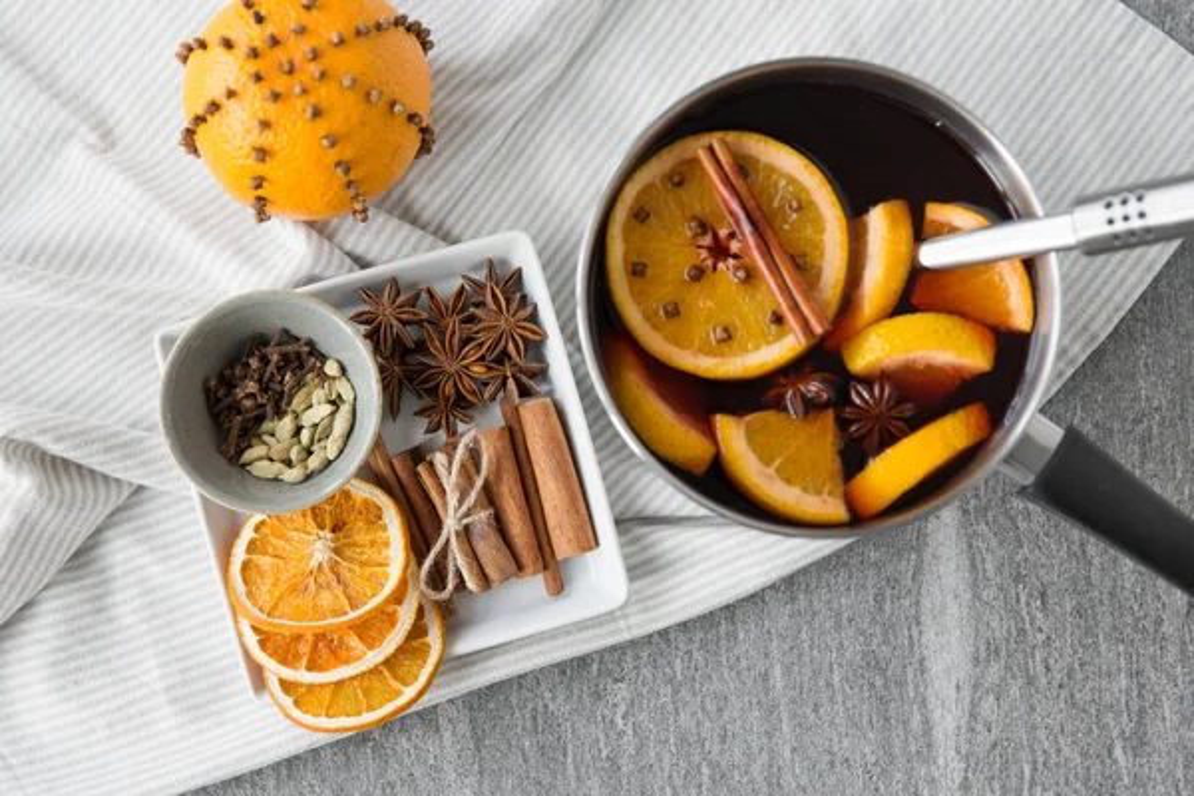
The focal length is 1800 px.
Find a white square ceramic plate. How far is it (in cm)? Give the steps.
Position in the image: (404, 432)
Edges: (397, 265), (544, 631)
Size in the image = √((544 - 397)² + (631 - 265)²) = 394 px
True size ≈ 13.8 cm
Depth = focal length · true size / size in the image = 1800 · 13.8 / 394 = 63.0 cm
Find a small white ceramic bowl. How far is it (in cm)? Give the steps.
Position in the image: (223, 351)
Edges: (194, 482), (333, 307)
Size in the image = √((333 - 194)² + (482 - 307)²) = 223 px
True size ≈ 7.5 cm
Depth = focal length · true size / size in the image = 1800 · 7.5 / 223 = 60.5 cm
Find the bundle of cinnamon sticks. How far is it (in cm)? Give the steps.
Position in the image: (506, 502)
Edges: (383, 486), (588, 508)
Size in the image = √((588 - 383)² + (508 - 486)²) = 206 px
True size ≈ 7.1 cm
Depth = focal length · true size / size in the image = 1800 · 7.1 / 206 = 62.0 cm
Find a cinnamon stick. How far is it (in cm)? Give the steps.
Position in the image: (773, 243)
Edges: (715, 140), (824, 333)
Size in the image = √((824 - 715)² + (333 - 140)²) = 222 px
True size ≈ 7.1 cm
Depth = focal length · true size / size in the image = 1800 · 7.1 / 222 = 57.6 cm
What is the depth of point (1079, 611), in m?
0.67
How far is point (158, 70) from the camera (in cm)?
65.1
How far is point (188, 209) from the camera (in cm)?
64.8
